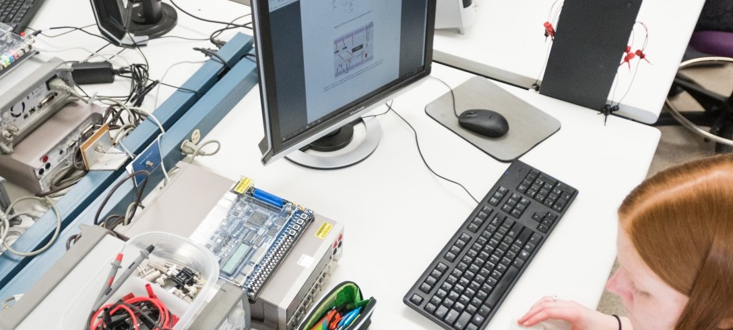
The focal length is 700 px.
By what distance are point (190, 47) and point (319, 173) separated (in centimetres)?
61

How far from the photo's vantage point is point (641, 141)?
171 centimetres

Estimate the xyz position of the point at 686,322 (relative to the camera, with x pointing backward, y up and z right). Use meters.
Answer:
(-0.92, -0.20, 0.39)

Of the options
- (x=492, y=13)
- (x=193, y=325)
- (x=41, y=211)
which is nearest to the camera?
(x=193, y=325)

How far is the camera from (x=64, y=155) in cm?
143

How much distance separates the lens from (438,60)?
1939 millimetres

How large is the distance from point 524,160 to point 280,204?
2.07 feet

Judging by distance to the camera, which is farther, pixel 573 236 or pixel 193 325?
pixel 573 236

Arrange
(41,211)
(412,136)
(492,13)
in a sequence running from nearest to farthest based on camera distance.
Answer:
(41,211), (412,136), (492,13)

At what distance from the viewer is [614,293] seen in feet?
3.58

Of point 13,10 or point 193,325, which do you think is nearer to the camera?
point 193,325

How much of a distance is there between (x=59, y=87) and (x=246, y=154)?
1.44 feet

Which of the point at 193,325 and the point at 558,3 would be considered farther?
the point at 558,3

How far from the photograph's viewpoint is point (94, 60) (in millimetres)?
1828

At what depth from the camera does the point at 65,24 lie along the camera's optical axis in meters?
1.97

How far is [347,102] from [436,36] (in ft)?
1.84

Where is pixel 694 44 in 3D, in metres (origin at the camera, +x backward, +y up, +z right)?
(-2.36, 0.37, 1.00)

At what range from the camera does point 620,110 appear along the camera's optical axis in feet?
5.85

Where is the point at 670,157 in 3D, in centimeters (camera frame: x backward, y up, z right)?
(-273, 2, 109)

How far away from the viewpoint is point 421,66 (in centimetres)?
164

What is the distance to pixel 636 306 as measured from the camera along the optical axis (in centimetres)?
102

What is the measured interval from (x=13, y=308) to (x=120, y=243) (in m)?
0.18

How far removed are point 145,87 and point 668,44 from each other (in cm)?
137
